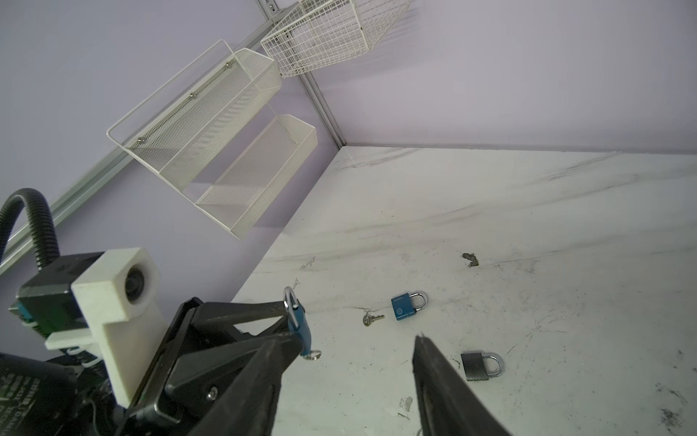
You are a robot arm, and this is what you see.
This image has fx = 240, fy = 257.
For alignment with the padlock at (x=403, y=306), the direction of travel is right.
Aligning the TCP with the key at (x=369, y=318) requires a shift to the right.
Along the gripper's pointing direction, the padlock at (x=403, y=306) lies ahead of the fingertips by 258 mm.
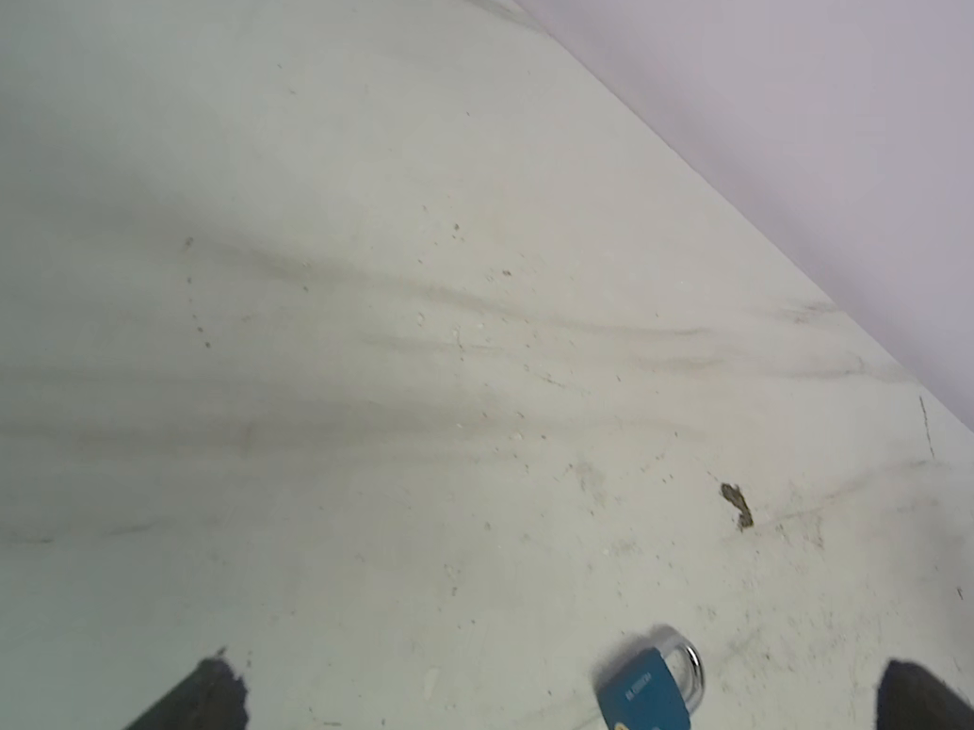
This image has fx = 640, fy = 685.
For alignment with the small blue padlock, the direction of travel is right.
Along the gripper's pointing direction, the small blue padlock lies ahead of the fingertips by 118 mm.
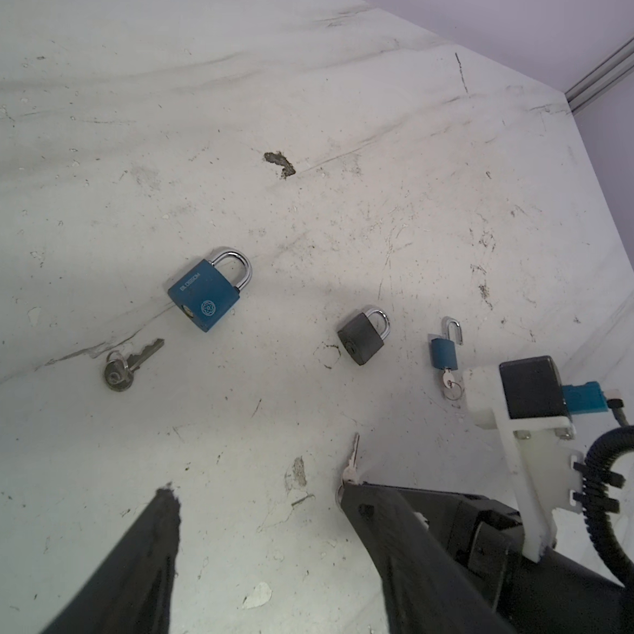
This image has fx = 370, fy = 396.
For alignment with the big blue padlock at (x=203, y=294), the direction of travel is left.
Along the gripper's pointing direction, the big blue padlock at (x=203, y=294) lies ahead of the fingertips by 169 mm.
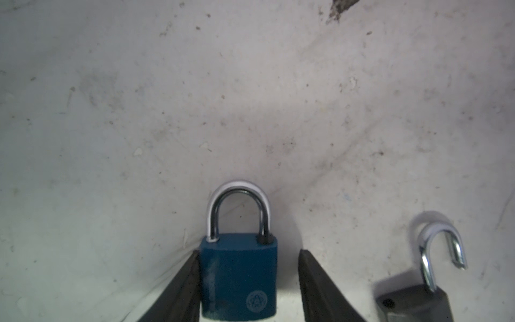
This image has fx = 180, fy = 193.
For alignment with the black padlock at (x=419, y=303), the direction of travel is right.
Along the gripper's pointing direction, the silver shackle at (x=236, y=186) lies ahead of the fingertips by 16 mm.
